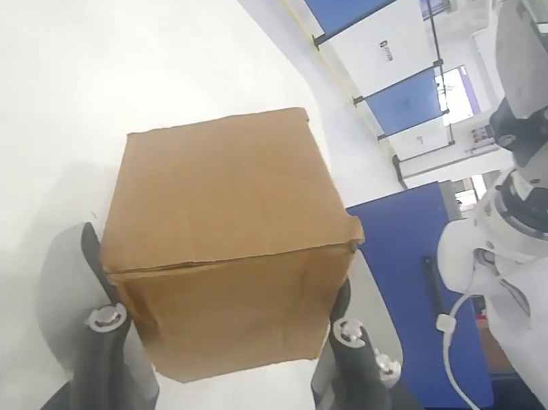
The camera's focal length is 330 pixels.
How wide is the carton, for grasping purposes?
About 75 millimeters.

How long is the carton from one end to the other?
It measures roughly 108 millimeters.

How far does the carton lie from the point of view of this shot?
Estimated at 97 millimeters.

